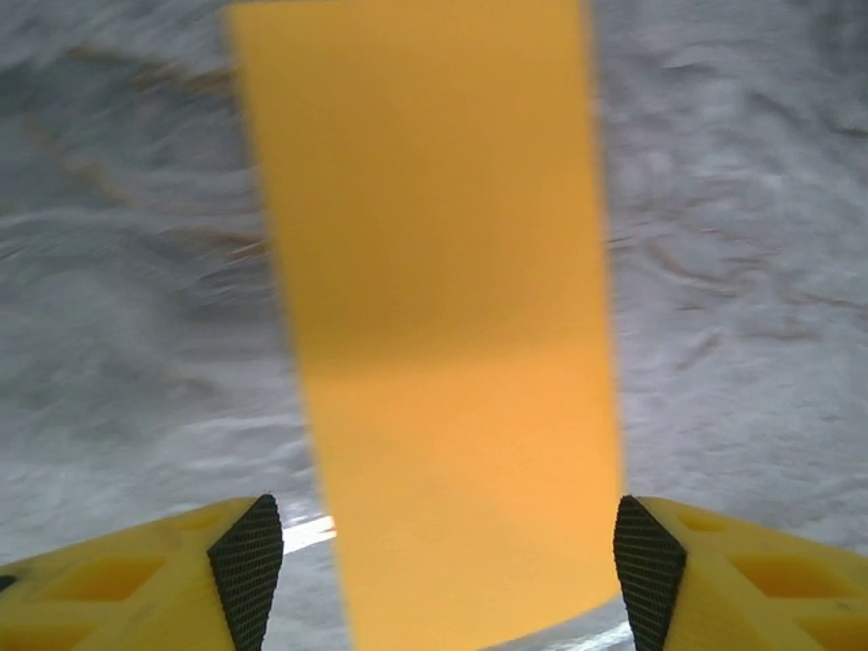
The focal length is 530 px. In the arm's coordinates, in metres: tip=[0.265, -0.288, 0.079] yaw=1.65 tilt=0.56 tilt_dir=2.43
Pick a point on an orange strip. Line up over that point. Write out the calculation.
Orange strip: at (434, 312)
Where the gripper would land: (356, 436)
Error right in the picture ≈ 0.023 m
Error up in the picture ≈ 0.035 m
Picture right, in the arm's axes = (cos(yaw), sin(yaw)) = (cos(1.65), sin(1.65)) = (-0.079, 0.997)
Picture up, in the arm's axes = (-sin(yaw), cos(yaw)) = (-0.997, -0.079)
Move = error right × picture right + error up × picture up = 0.023 × (-0.079, 0.997) + 0.035 × (-0.997, -0.079) = (-0.037, 0.020) m
Goal = tip + move = (0.265, -0.288) + (-0.037, 0.020) = (0.228, -0.268) m
Length of the move = √((-0.037)² + 0.020²) = 0.042 m
Already lined up (within 0.02 m)? 0.042 ≥ 0.02, so no
